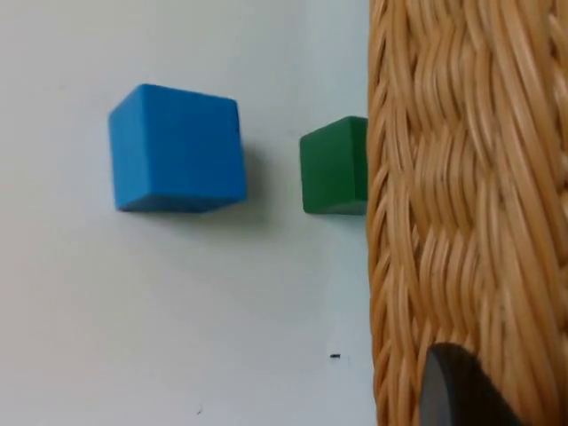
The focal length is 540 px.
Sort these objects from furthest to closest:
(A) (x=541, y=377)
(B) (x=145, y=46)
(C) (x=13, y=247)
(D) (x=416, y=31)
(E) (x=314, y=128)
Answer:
(E) (x=314, y=128)
(B) (x=145, y=46)
(C) (x=13, y=247)
(D) (x=416, y=31)
(A) (x=541, y=377)

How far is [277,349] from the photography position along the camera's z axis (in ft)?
1.087

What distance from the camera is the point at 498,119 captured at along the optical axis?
0.360 feet

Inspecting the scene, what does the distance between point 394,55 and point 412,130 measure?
23 millimetres

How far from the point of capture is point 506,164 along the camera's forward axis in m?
0.108

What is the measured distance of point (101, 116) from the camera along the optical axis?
293 mm

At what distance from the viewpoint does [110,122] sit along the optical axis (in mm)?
292

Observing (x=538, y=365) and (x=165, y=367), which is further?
(x=165, y=367)

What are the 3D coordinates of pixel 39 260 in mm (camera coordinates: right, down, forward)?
(-120, 18, 265)

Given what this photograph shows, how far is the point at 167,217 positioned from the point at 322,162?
0.103 meters

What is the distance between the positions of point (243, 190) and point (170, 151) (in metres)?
0.041

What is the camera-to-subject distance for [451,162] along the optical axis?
13.0 cm

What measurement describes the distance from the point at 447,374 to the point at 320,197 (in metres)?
0.246

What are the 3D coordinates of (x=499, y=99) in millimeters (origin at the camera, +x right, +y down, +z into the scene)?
(42, -25, 110)

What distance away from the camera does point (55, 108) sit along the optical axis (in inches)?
11.03

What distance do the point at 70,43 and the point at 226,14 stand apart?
10.3cm

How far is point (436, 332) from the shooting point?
136 millimetres

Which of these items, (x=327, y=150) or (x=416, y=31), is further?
(x=327, y=150)

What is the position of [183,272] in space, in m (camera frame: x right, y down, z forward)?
(-0.058, 0.028, 0.305)

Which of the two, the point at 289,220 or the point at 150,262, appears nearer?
the point at 150,262

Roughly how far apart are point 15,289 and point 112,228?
5.4cm

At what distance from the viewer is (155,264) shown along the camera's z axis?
297mm

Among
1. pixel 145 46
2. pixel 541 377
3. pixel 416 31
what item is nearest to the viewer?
pixel 541 377
